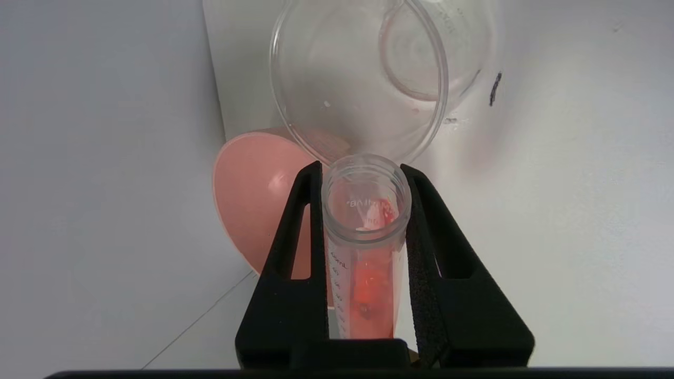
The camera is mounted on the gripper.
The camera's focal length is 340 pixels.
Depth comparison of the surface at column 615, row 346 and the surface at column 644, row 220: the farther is the surface at column 615, row 346.
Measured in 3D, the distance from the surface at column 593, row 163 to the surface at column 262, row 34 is two hundred fifty-one millimetres.
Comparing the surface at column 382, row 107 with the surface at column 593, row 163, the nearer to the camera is the surface at column 593, row 163.
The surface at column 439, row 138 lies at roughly two hundred forty-one millimetres from the camera.
